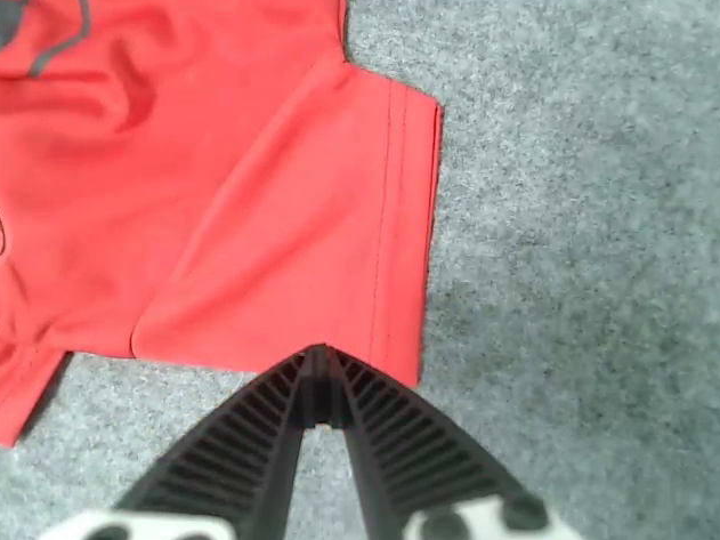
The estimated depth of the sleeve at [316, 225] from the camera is 0.189 m.
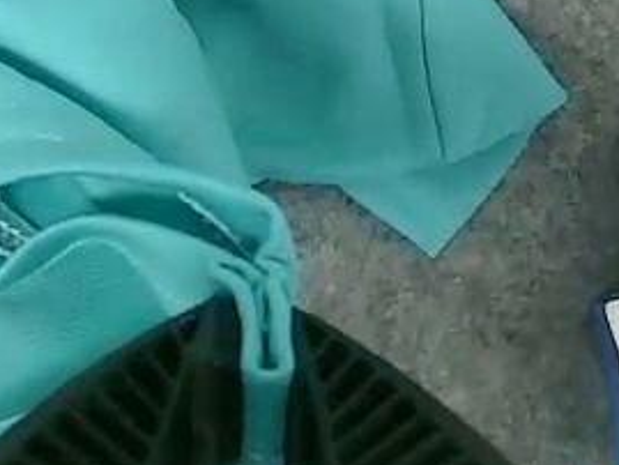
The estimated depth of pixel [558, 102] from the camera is 0.273 m.
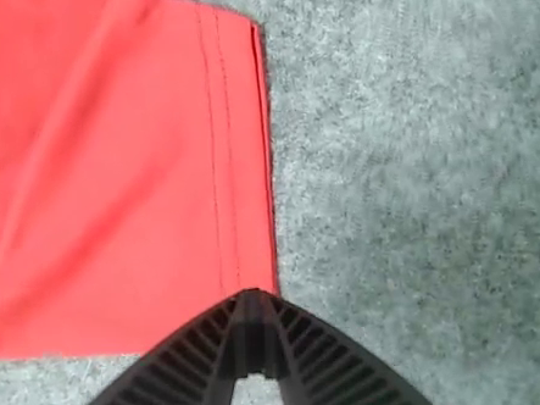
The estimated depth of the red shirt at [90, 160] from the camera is 0.184 m.
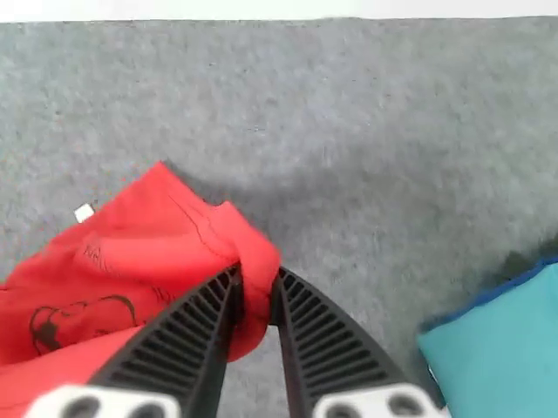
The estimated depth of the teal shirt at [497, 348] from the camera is 0.267 m.
